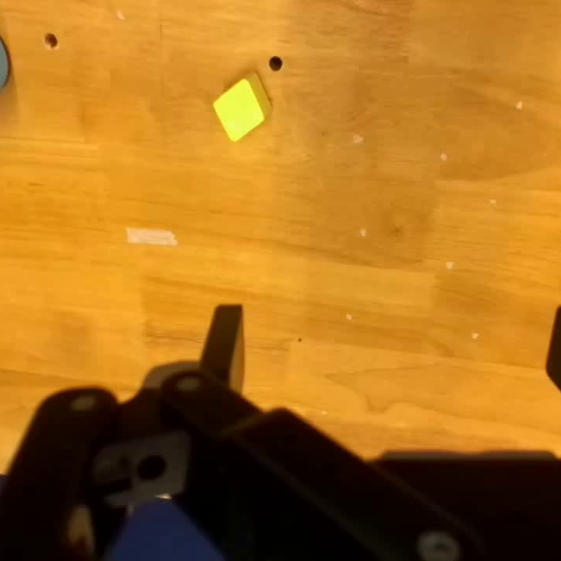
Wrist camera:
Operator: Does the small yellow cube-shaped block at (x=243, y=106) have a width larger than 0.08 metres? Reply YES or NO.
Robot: NO.
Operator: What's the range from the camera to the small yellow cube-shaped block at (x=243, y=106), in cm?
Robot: 37.1
